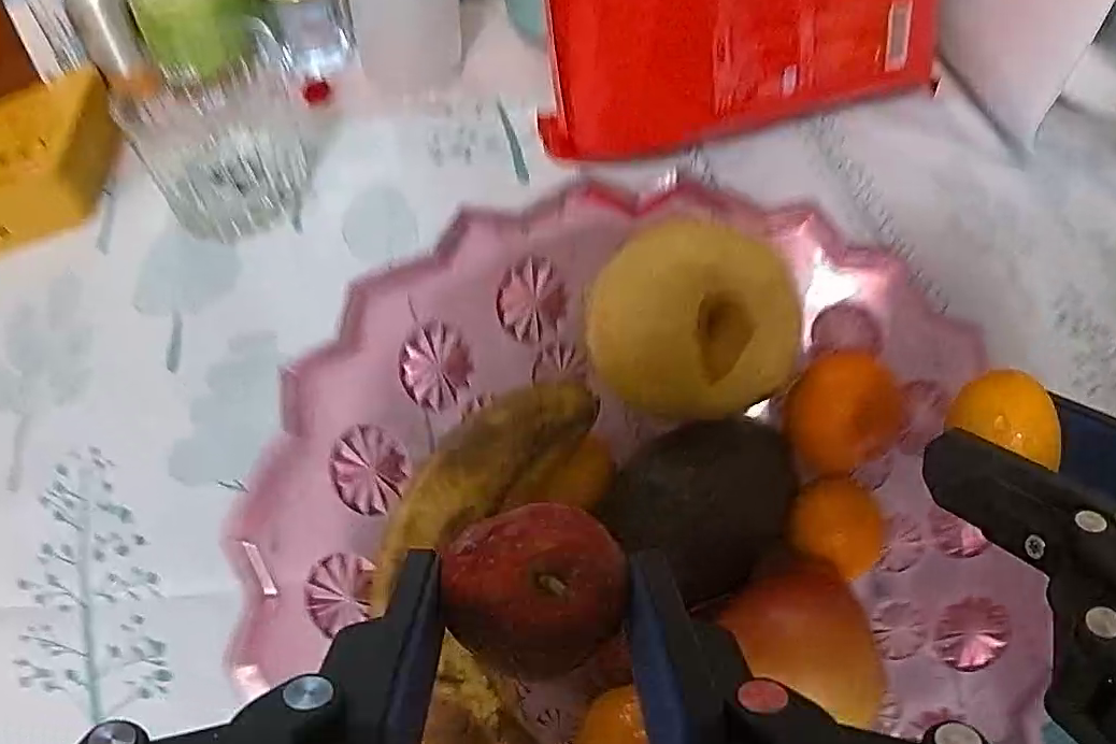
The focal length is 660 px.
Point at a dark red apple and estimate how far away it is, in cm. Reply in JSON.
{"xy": [530, 585], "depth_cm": 10.5}
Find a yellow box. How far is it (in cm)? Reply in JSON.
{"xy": [17, 172], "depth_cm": 27.3}
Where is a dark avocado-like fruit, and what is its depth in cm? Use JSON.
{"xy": [703, 498], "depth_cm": 19.6}
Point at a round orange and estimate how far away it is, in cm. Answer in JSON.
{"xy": [847, 405], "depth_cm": 20.3}
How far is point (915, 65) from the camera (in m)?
0.332
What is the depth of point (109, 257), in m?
0.303
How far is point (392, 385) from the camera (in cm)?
21.9
